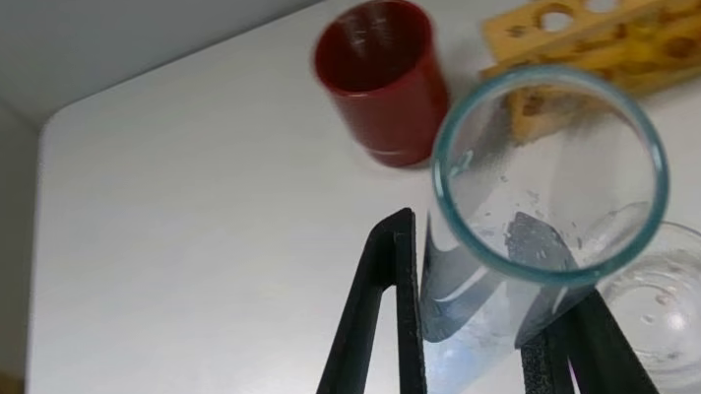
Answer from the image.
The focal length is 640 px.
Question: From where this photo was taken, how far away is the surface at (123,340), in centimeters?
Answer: 48.3

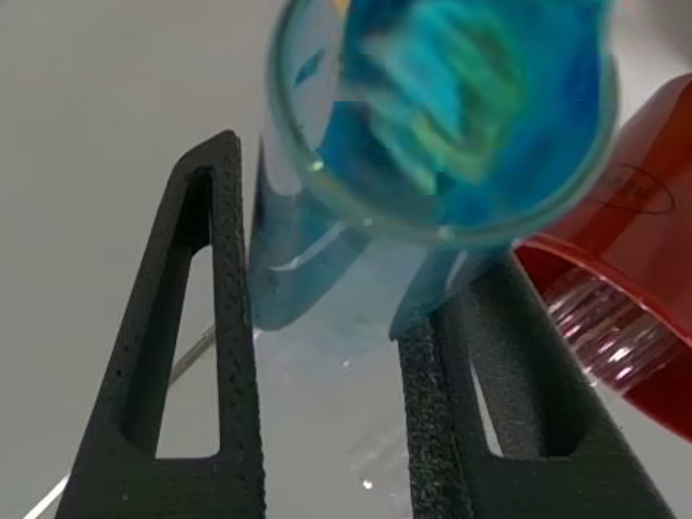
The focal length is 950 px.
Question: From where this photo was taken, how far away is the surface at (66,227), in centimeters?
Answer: 40.2

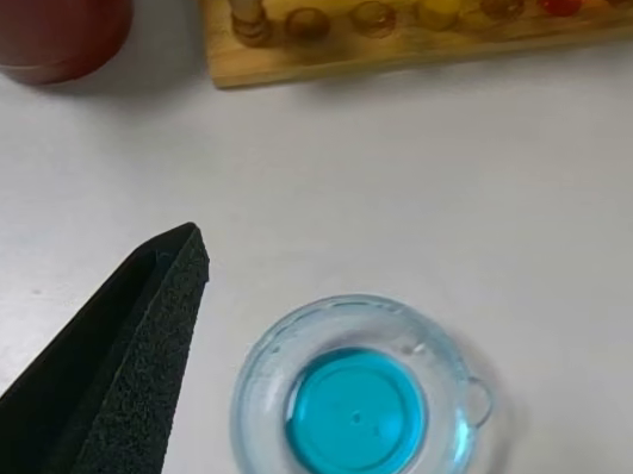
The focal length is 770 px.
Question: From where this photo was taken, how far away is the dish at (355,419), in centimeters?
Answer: 31.8

